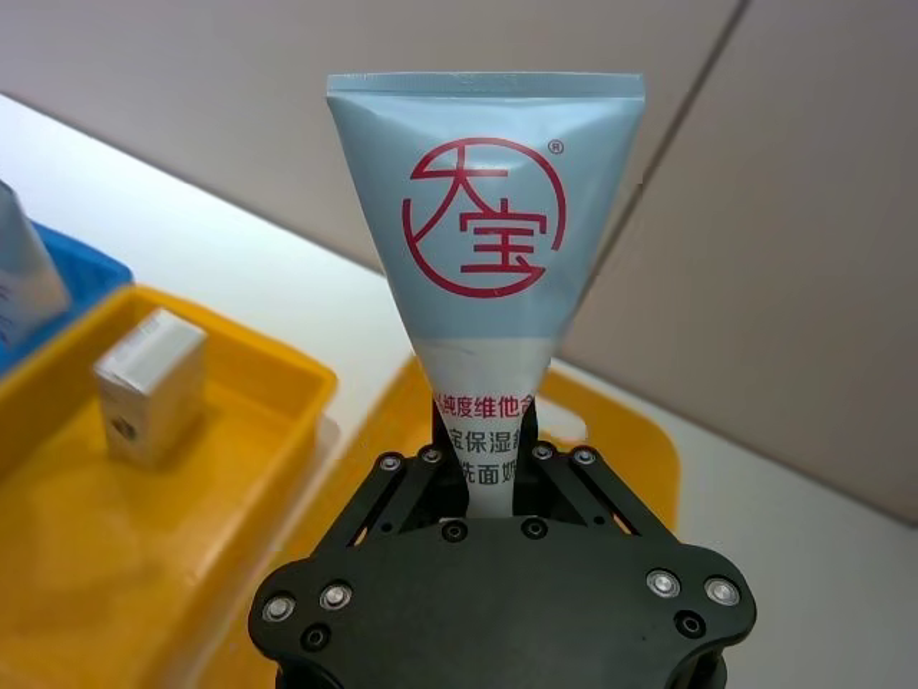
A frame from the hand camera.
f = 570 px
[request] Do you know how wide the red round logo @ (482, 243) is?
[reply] The red round logo @ (482, 243) is roughly 37 millimetres across.
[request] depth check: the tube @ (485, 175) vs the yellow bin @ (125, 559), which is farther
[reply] Depth comparison of the tube @ (485, 175) and the yellow bin @ (125, 559): the farther is the yellow bin.
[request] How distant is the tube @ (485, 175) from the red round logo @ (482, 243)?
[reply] The Euclidean distance from the red round logo @ (482, 243) to the tube @ (485, 175) measures 15 millimetres.
